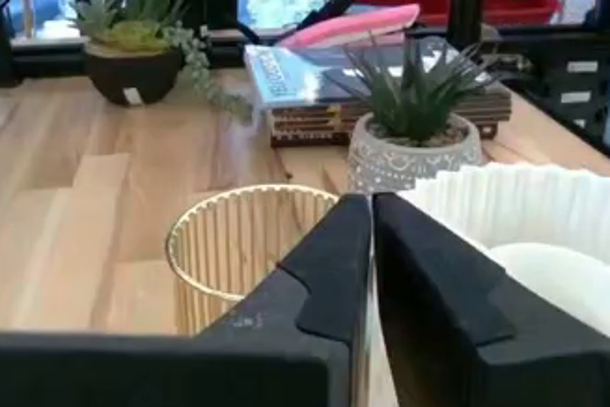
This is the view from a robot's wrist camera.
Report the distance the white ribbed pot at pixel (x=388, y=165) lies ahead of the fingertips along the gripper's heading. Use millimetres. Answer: 291
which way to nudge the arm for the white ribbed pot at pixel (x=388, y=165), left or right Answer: right
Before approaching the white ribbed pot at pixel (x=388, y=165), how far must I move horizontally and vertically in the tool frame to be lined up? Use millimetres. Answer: 39 right, 121 down
